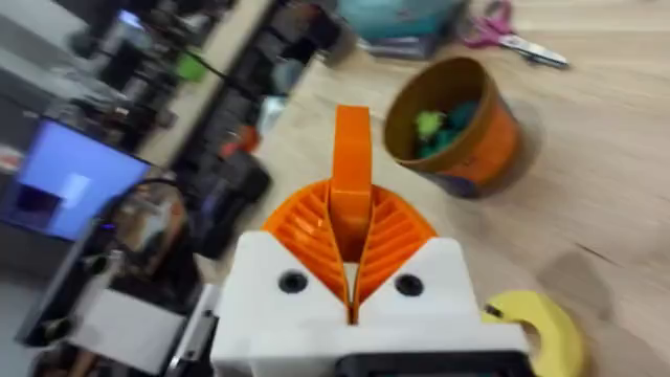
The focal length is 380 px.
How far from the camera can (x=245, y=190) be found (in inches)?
32.24

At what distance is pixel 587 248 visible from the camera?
1.139 feet

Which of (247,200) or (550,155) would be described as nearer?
(550,155)

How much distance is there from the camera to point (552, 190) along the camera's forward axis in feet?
1.310

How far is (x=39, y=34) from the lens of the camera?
3380 millimetres

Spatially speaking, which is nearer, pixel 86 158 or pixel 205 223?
pixel 205 223

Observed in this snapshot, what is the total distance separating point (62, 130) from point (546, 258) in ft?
5.806

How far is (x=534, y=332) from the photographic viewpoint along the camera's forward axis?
1.102 ft

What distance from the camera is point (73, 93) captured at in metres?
3.447

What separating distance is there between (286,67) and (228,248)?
3.286ft

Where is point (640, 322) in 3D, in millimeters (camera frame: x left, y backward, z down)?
(-233, -296, 108)

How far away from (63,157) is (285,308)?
5.908 ft

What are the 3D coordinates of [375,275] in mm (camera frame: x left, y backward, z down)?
(-14, -147, 36)

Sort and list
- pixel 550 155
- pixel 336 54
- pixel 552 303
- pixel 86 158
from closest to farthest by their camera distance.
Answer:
pixel 552 303 → pixel 550 155 → pixel 336 54 → pixel 86 158

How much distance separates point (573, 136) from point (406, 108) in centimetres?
19.0

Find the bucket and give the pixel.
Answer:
(455,126)

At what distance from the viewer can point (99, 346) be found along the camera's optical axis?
0.363 meters

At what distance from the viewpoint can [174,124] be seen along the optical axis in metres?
2.403
